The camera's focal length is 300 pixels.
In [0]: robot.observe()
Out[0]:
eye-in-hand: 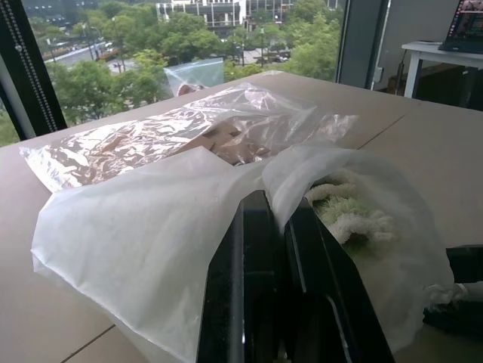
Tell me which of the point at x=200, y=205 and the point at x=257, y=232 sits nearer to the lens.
point at x=257, y=232
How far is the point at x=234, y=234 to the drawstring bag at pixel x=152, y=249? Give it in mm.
44
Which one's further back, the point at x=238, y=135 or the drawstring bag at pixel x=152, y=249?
point at x=238, y=135
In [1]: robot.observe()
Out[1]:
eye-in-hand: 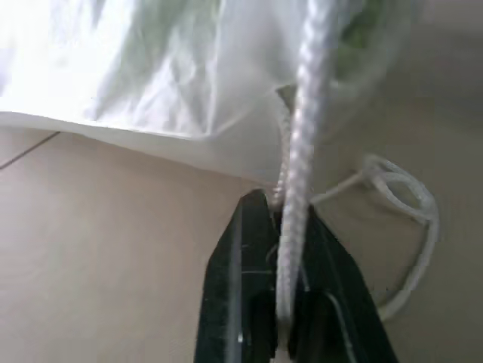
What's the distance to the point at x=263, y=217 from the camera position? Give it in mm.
74
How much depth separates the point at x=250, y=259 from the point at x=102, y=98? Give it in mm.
51
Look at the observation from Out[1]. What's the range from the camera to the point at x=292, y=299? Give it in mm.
61
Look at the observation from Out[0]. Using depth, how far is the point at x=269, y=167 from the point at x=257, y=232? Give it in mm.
37
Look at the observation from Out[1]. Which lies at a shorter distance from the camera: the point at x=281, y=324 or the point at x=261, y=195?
point at x=281, y=324
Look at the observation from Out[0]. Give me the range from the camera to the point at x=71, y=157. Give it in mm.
355
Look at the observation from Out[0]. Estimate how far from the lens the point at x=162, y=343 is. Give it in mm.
83
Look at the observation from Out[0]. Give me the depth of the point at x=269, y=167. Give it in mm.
102
